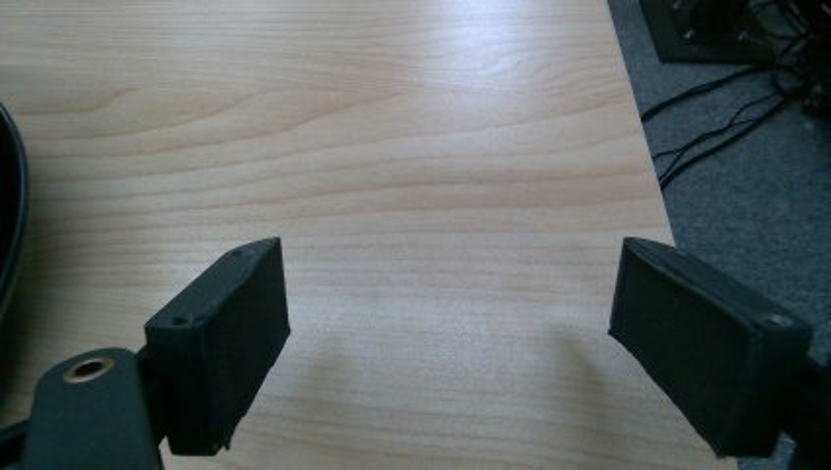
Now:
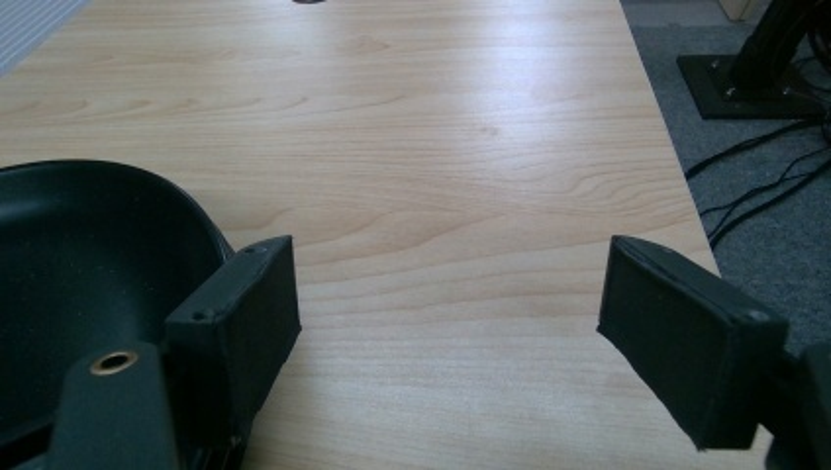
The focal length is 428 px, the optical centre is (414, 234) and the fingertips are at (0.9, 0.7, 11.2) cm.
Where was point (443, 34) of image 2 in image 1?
out of view
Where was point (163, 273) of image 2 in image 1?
out of view
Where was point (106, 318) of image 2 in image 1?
out of view
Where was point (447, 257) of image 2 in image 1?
[325, 143]
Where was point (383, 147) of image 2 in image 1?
[264, 20]
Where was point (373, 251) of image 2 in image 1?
[232, 137]
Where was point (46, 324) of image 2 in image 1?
out of view
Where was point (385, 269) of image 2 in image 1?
[244, 157]
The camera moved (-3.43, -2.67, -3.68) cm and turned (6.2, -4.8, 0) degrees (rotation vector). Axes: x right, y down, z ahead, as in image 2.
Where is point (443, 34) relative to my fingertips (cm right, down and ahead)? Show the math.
In image 1: out of view, so can't triangulate
Depth ≈ 31.4 cm
Right of the camera = (x − centre x) × depth / focal length = (443 − 414) × 31.4 / 428 = 2.1 cm
Down from the camera = (y − centre y) × depth / focal length = (34 − 234) × 31.4 / 428 = -14.7 cm
From the fingertips = (right, down, depth) − fingertips = (2.1, -14.7, 31.4) − (0.9, 0.7, 11.2) = (1.2, -15.4, 20.2) cm
Is that point where the fingertips would close? no
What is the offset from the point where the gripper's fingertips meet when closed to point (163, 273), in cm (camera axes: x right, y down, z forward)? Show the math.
In image 1: out of view, so can't triangulate
Depth ≈ 18.5 cm
Right of the camera ≈ -11.0 cm
Down from the camera ≈ 1.7 cm
From the fingertips = (right, down, depth) − fingertips = (-11.0, 1.7, 18.5) − (0.9, 0.7, 11.2) = (-11.9, 1.0, 7.3) cm
Is that point where the fingertips would close? no
